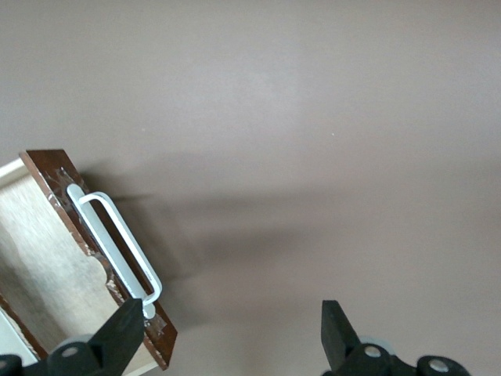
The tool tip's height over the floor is 0.394 m.
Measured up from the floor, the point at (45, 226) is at 0.131 m.
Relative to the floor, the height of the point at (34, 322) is 0.137 m.
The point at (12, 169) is 0.164 m above the floor.
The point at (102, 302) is 0.131 m above the floor.
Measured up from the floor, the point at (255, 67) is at 0.000 m.
